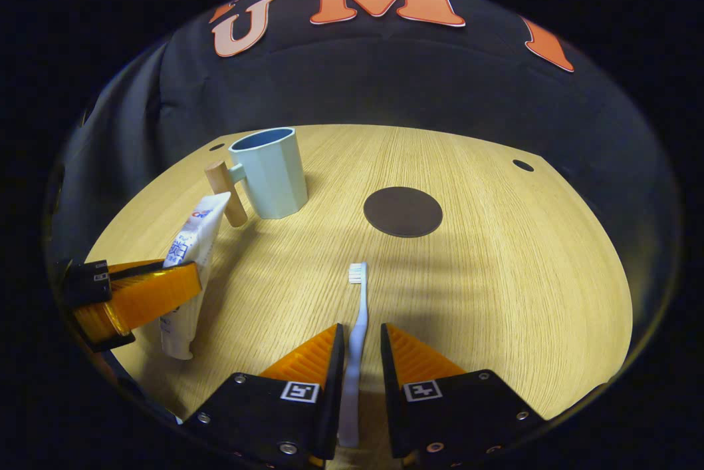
the flat round dark brown coaster @ 403,212 est. width - 8.7 centimeters
the slim white toothbrush @ 357,323 or the light wood-grain desktop @ 496,277 nearer camera - The slim white toothbrush
